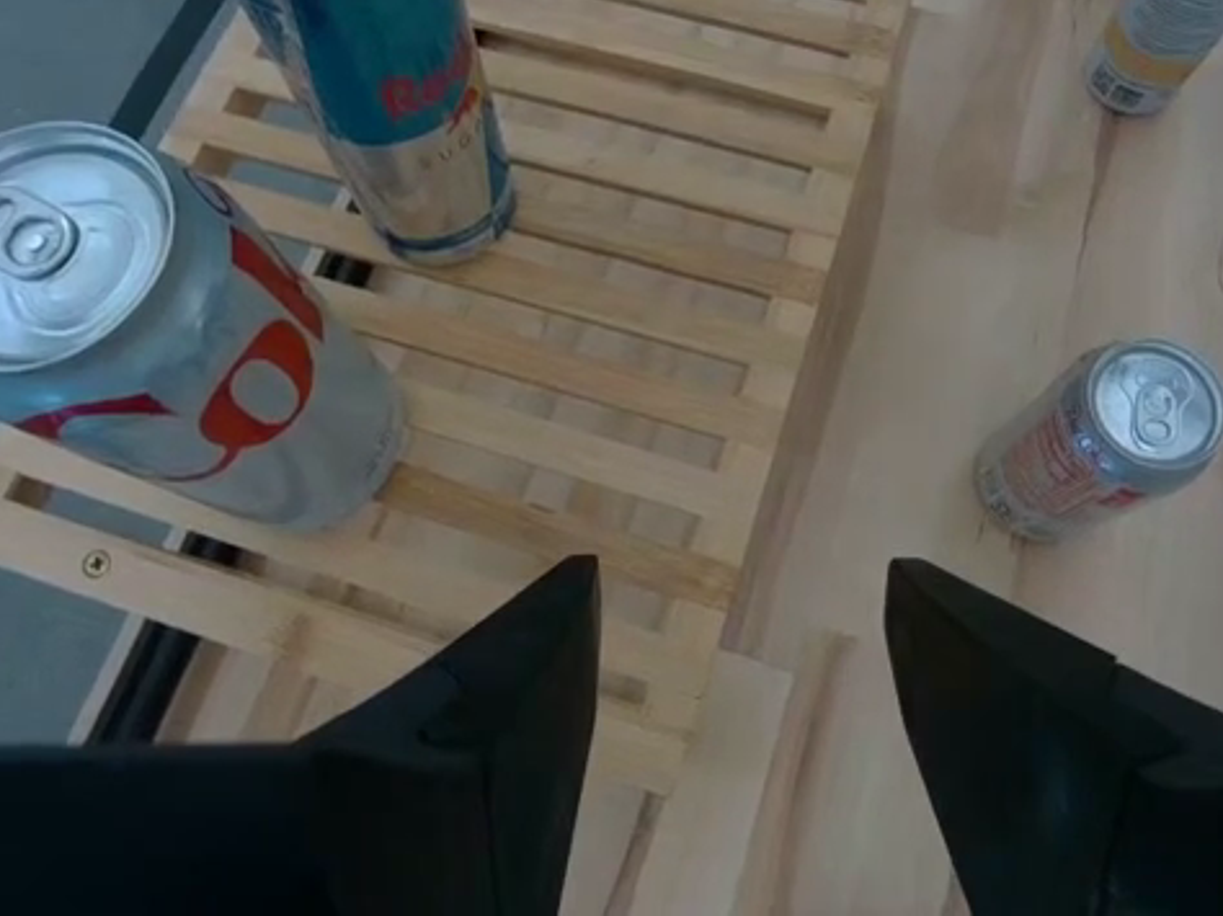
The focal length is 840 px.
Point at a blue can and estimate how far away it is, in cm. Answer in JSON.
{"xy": [375, 50], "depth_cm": 19.9}
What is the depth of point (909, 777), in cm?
39.9
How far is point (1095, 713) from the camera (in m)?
0.066
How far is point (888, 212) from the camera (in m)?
0.489
